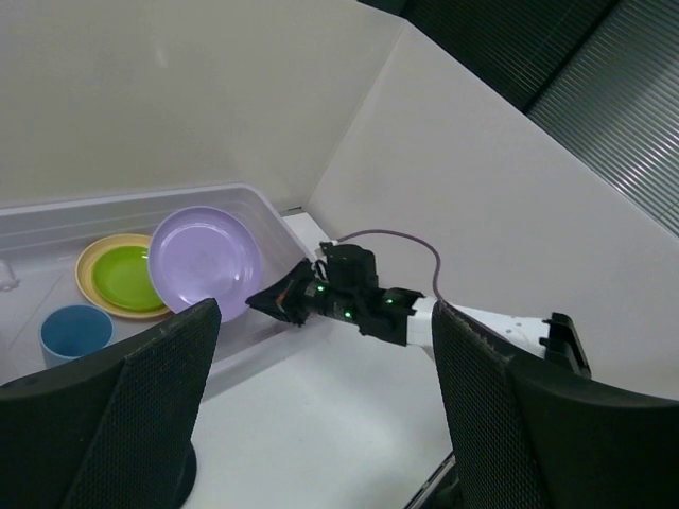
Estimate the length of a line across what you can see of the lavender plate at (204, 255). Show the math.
Physical size ≈ 19.1 cm
Opposite edges: (148, 249), (261, 275)
Size in pixels = √((261 − 148)² + (275 − 249)²) = 116 px
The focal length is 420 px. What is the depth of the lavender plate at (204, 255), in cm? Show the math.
Distance = focal length × physical size / size in pixels = 420 × 19.1 / 116 = 69.2 cm
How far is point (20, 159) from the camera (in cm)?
61.5
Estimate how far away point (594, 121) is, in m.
2.09
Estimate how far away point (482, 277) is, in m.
0.92
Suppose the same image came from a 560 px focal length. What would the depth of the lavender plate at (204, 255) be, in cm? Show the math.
Distance = focal length × physical size / size in pixels = 560 × 19.1 / 116 = 92.2 cm
